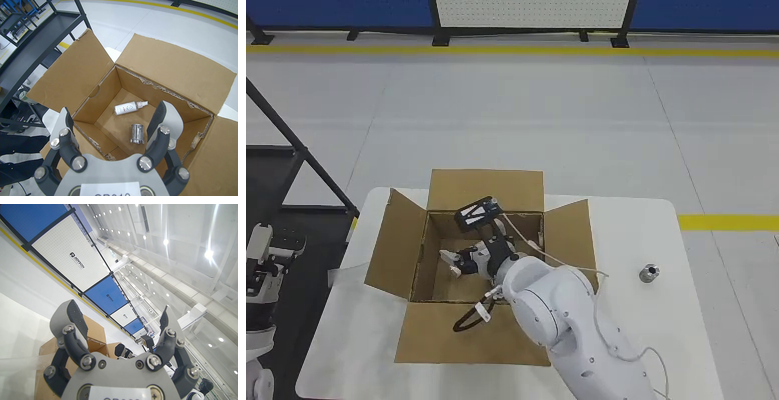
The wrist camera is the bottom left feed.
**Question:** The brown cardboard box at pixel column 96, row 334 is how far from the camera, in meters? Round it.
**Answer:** Depth: 0.53 m.

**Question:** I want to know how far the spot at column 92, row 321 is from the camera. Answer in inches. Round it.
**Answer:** Approximately 22 in.

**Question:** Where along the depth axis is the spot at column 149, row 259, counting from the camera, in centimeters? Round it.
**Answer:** The depth is 693 cm.

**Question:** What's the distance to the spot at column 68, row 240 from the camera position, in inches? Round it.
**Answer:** Roughly 69 in.

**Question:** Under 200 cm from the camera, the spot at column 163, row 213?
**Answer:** no

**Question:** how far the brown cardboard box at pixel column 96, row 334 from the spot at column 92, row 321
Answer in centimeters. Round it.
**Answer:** 8 cm or so.

